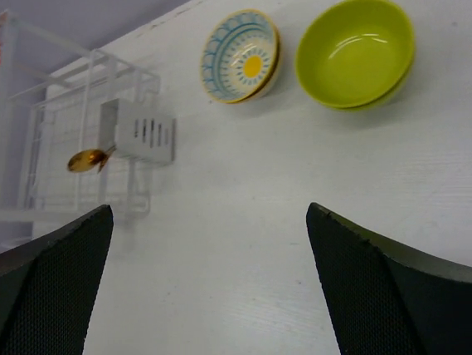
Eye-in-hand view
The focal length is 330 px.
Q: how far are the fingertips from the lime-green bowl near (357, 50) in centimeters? 30.4
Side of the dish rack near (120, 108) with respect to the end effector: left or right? left
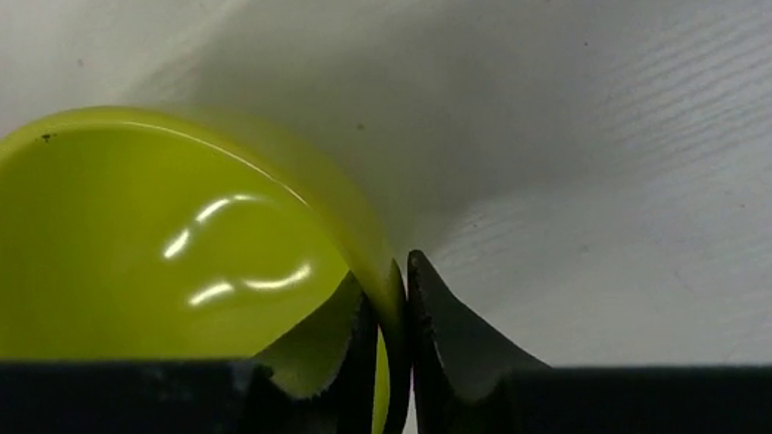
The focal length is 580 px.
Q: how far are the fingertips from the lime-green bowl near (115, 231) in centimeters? 7.8
